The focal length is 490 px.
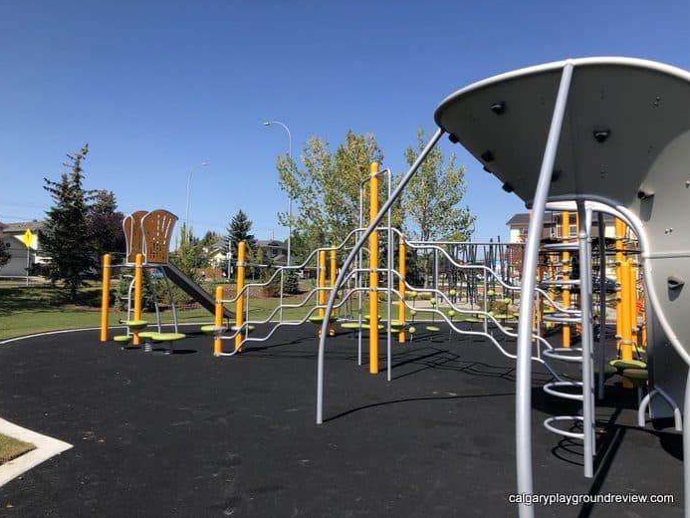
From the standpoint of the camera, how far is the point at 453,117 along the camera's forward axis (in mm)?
3335

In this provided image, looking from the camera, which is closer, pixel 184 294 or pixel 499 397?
pixel 499 397

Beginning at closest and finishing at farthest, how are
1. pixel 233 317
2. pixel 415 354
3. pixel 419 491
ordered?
pixel 419 491 < pixel 415 354 < pixel 233 317

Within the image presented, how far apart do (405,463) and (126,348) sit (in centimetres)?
788

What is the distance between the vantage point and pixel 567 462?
12.5ft

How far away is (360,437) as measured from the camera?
4.38 meters

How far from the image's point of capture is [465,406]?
217 inches

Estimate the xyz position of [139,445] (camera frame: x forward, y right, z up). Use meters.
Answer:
(4.12, -1.73, -1.58)

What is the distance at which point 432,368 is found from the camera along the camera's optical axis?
8.02 m

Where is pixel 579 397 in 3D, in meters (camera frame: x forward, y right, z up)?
(3.65, 1.76, -1.04)

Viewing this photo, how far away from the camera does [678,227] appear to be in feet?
10.1

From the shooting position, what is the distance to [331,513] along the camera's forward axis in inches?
115

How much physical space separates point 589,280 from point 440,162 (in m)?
21.7

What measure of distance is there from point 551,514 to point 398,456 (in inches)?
49.6

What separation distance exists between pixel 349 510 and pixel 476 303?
14068 millimetres

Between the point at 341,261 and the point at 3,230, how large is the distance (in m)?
70.8

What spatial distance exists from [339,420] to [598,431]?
2.50m

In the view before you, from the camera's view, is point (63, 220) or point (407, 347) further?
point (63, 220)

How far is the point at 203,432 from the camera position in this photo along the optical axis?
4506mm

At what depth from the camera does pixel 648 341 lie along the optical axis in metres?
4.15

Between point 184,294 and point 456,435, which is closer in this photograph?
point 456,435

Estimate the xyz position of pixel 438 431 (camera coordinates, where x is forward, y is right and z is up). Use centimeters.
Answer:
(457, 88, -162)

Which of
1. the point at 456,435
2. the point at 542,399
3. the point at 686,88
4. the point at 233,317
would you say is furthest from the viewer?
the point at 233,317
